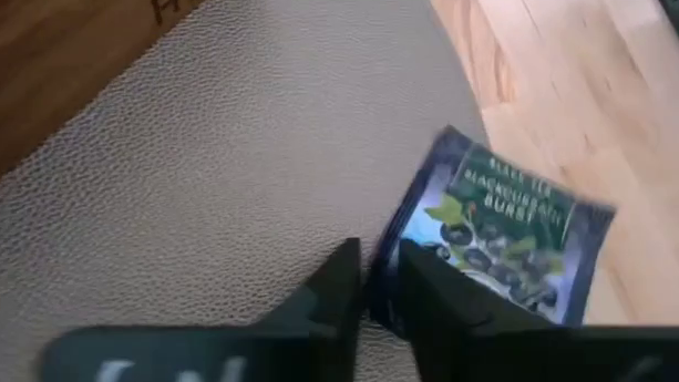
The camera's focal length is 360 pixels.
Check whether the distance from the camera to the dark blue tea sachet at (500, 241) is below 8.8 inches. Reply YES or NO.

YES

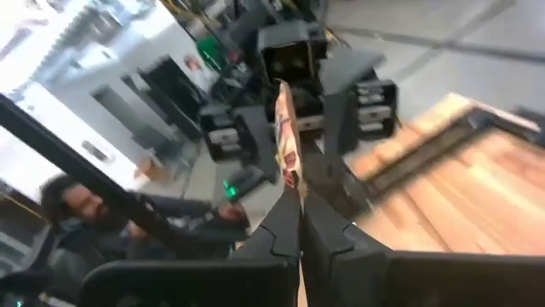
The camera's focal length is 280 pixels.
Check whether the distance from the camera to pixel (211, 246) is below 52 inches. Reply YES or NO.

YES

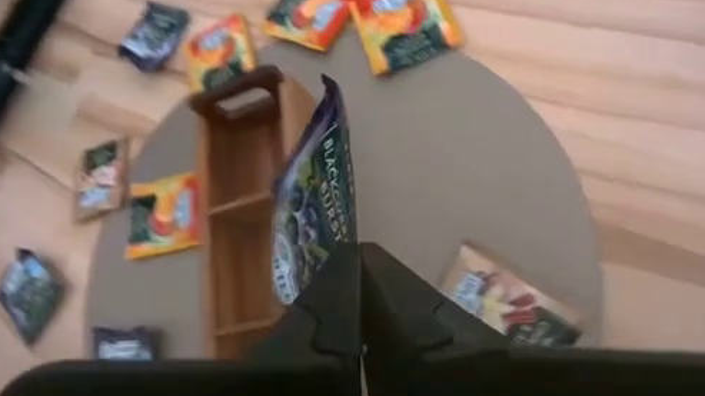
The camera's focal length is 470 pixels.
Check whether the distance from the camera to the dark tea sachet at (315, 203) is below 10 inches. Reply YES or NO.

YES

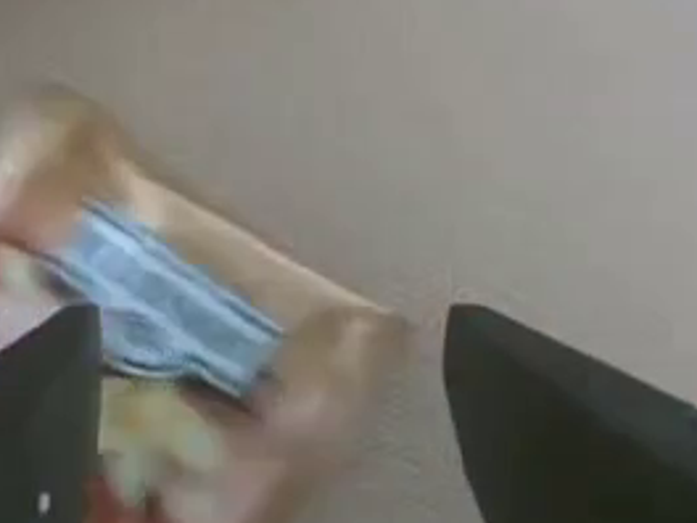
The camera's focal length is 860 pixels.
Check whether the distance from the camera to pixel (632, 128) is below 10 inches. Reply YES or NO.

YES

